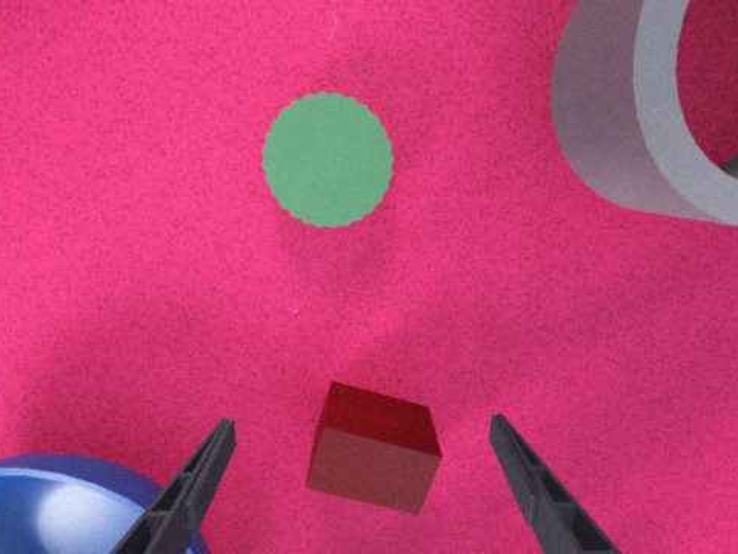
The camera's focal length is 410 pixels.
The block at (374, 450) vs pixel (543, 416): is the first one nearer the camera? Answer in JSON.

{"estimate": true}

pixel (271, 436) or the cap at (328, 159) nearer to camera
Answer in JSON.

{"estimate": "cap at (328, 159)"}

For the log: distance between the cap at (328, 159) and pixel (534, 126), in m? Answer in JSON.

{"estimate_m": 0.079}

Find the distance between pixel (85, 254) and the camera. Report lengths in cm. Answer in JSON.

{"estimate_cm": 16.3}

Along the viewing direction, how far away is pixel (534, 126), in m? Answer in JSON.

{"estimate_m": 0.153}

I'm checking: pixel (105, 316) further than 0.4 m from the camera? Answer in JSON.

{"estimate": false}

